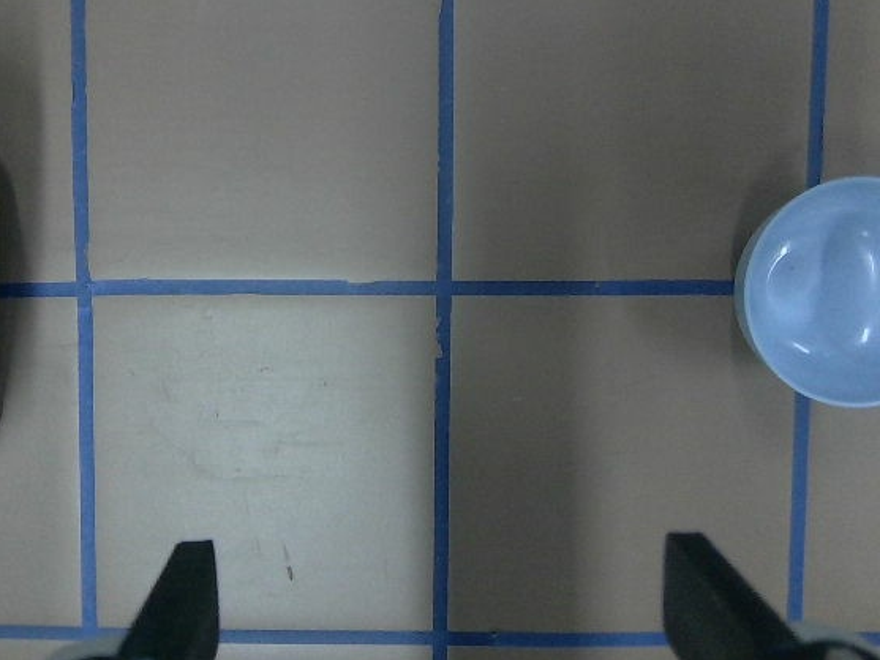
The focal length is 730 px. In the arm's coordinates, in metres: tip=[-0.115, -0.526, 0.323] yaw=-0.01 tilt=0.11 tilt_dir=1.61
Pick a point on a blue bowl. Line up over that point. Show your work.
Blue bowl: at (808, 272)
Spot straight below the gripper: (404, 373)
Gap right in the image ≈ 0.261 m
Gap up in the image ≈ 0.062 m
Image right, in the arm's axes = (cos(yaw), sin(yaw)) = (cos(-0.01), sin(-0.01)) = (1.000, -0.010)
Image up, in the arm's axes = (-sin(yaw), cos(yaw)) = (0.010, 1.000)
Move = gap right × image right + gap up × image up = 0.261 × (1.000, -0.010) + 0.062 × (0.010, 1.000) = (0.262, 0.059) m
Target = tip + move = (-0.115, -0.526) + (0.262, 0.059) = (0.147, -0.467) m
Distance to move = √(0.262² + 0.059²) = 0.269 m
Lined up before the move (within 0.02 m)? 0.269 ≥ 0.02, so no
